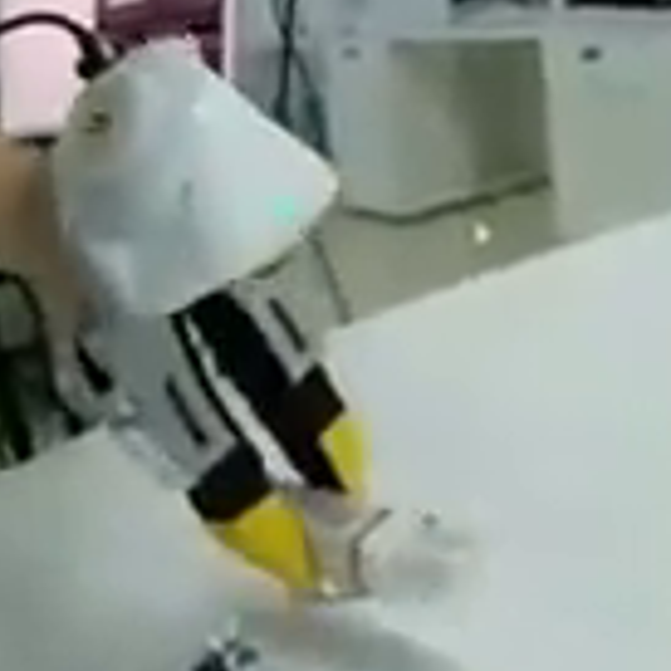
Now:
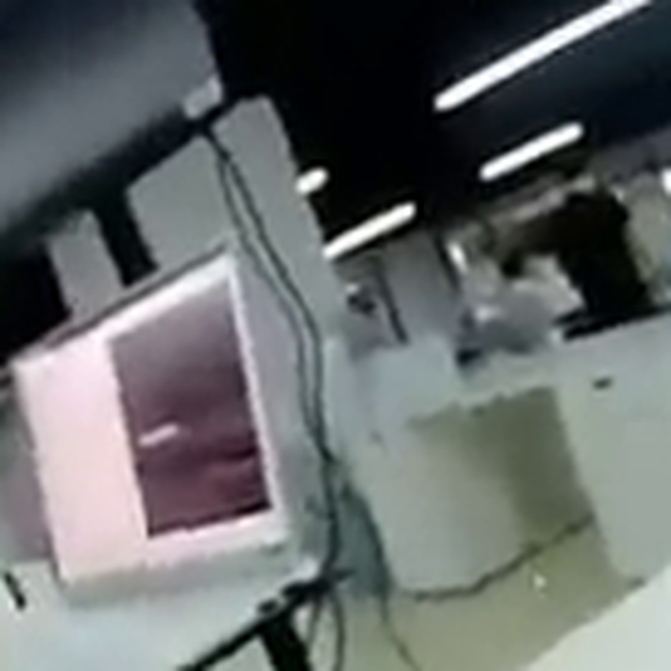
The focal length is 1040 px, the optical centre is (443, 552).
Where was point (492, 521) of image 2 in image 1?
[447, 158]
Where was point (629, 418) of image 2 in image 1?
[609, 94]
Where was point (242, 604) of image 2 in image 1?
hidden
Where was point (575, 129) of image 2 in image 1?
out of view
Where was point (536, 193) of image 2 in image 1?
out of view
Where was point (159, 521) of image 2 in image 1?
hidden
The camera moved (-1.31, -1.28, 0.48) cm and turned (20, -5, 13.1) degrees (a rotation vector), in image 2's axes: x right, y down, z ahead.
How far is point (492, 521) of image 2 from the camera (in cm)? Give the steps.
Match in image 1: (447, 158)
Lens distortion: too large to triangulate
Estimated depth ≈ 397.7 cm
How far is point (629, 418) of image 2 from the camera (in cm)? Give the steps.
Match in image 1: (609, 94)
Lens distortion: too large to triangulate
Estimated depth ≈ 297.4 cm
